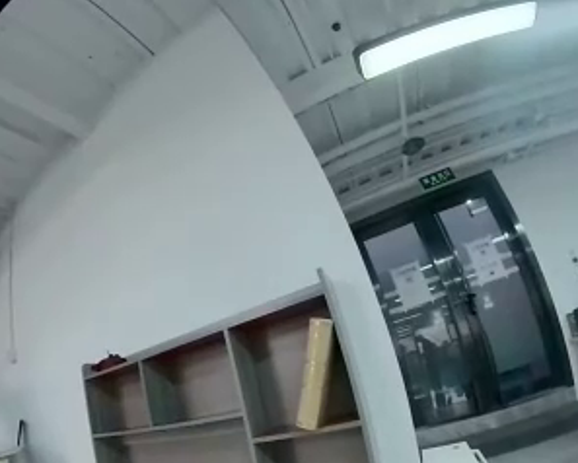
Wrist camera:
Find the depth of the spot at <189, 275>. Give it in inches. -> Depth: 36 inches.
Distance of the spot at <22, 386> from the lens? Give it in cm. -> That's 106 centimetres.
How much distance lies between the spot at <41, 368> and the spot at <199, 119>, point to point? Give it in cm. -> Straight line: 145 centimetres.
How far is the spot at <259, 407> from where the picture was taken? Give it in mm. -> It's about 639 millimetres away.
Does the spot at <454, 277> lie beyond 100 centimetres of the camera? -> yes
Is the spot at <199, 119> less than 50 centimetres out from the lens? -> no
